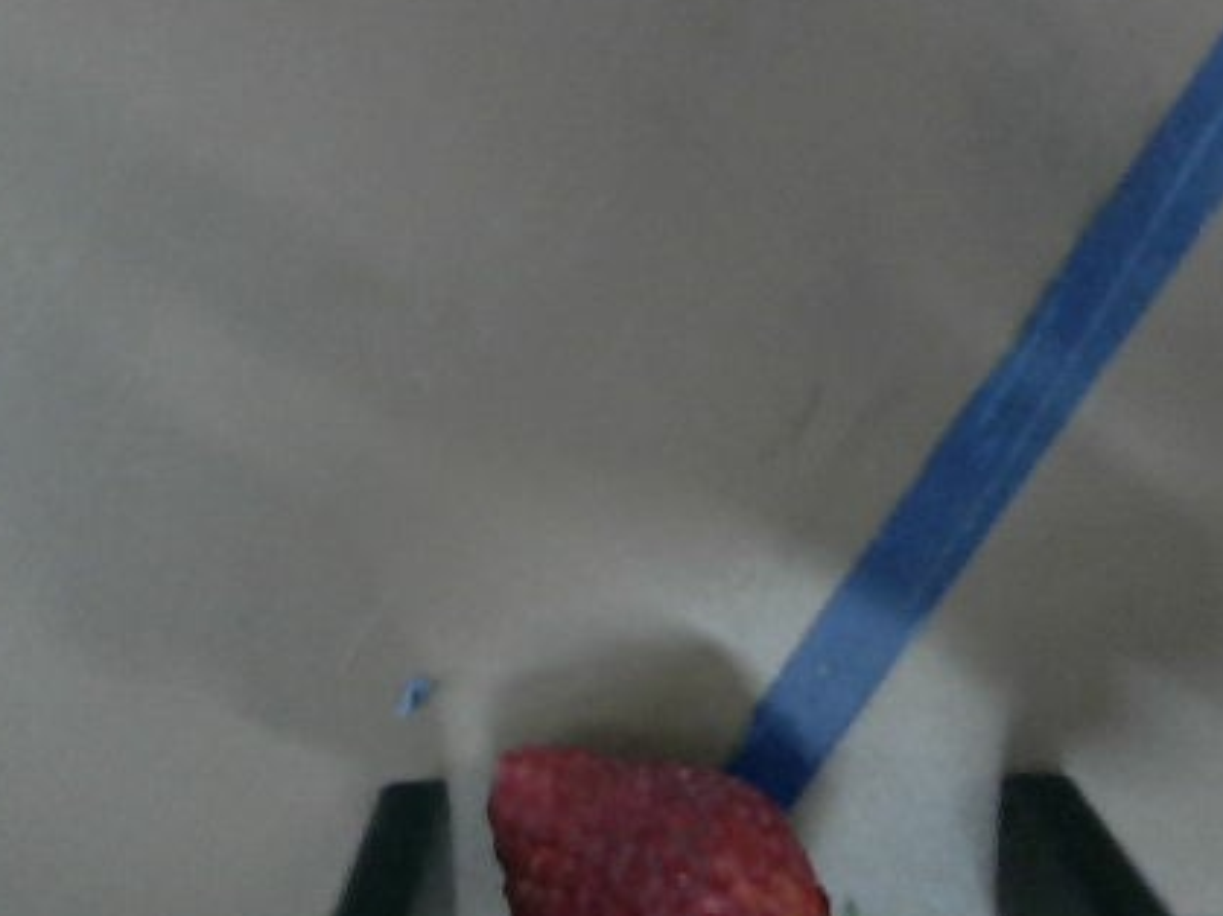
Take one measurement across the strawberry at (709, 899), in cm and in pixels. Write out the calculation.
Real size: about 3.1 cm
Edges: (509, 899), (827, 899)
Apparent size = 827 - 509 = 318 px
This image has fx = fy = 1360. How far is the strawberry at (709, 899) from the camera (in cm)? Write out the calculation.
Distance from the camera = focal length * real size / apparent size = 1360 * 3.1 / 318 = 13.3 cm
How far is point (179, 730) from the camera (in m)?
0.150
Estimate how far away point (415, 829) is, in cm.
14.1
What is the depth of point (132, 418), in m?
0.145
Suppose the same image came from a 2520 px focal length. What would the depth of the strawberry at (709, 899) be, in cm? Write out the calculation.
Distance from the camera = focal length * real size / apparent size = 2520 * 3.1 / 318 = 24.6 cm
